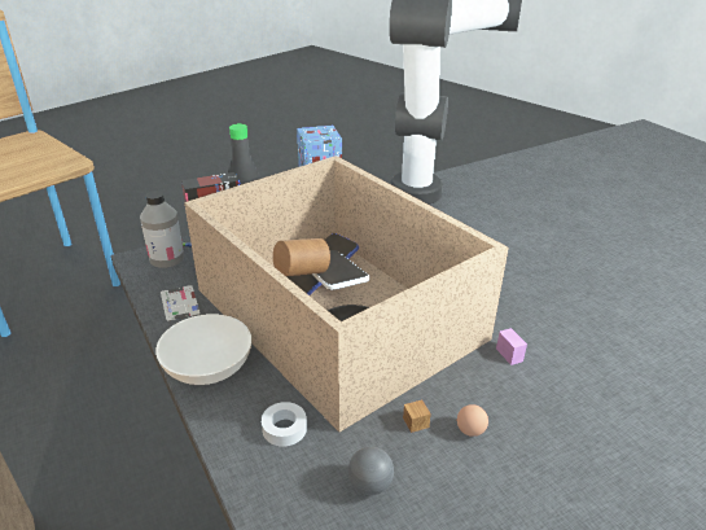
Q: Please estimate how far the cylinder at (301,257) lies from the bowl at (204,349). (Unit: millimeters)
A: 204mm
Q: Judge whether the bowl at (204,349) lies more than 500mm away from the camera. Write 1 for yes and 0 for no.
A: 1
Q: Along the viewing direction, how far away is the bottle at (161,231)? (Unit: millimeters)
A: 1054mm
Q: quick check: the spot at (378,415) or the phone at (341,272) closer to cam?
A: the spot at (378,415)
